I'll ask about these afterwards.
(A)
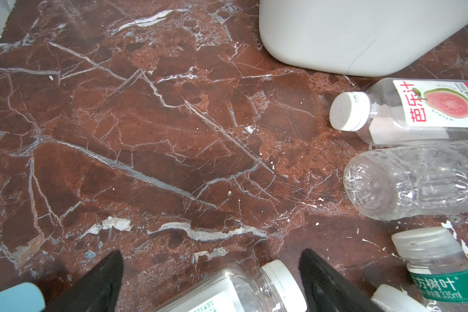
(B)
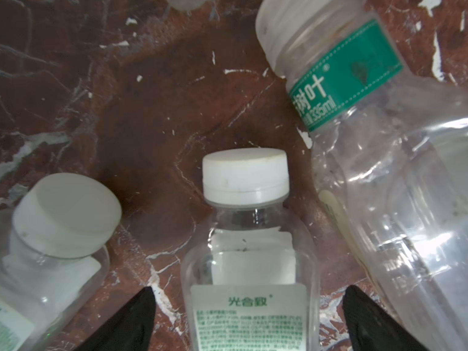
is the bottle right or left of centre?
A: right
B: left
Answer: B
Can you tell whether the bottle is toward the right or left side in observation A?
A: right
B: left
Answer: A
